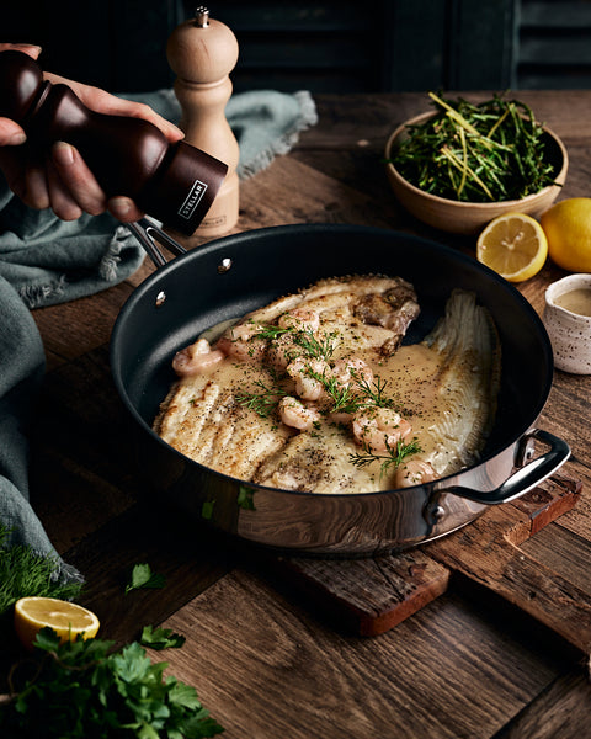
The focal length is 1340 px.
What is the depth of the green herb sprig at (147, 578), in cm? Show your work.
Edge pixels: (127, 583), (164, 582)
Actual size ≈ 2.6 cm
Size in pixels = √((164 − 127)² + (583 − 582)²) = 37 px
Depth = focal length × actual size / size in pixels = 1340 × 2.6 / 37 = 94.2 cm
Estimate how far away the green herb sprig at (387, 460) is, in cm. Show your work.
Edge pixels: (350, 463), (421, 449)
Actual size ≈ 5.4 cm
Size in pixels = √((421 − 350)² + (463 − 449)²) = 72 px
Depth = focal length × actual size / size in pixels = 1340 × 5.4 / 72 = 100.5 cm
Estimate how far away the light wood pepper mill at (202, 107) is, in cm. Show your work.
Edge pixels: (204, 10), (202, 237)
Actual size ≈ 20.3 cm
Size in pixels = √((204 − 202)² + (237 − 10)²) = 227 px
Depth = focal length × actual size / size in pixels = 1340 × 20.3 / 227 = 119.8 cm
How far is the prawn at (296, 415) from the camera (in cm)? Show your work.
Edge pixels: (278, 403), (318, 422)
Actual size ≈ 3.3 cm
Size in pixels = √((318 − 278)² + (422 − 403)²) = 44 px
Depth = focal length × actual size / size in pixels = 1340 × 3.3 / 44 = 100.5 cm
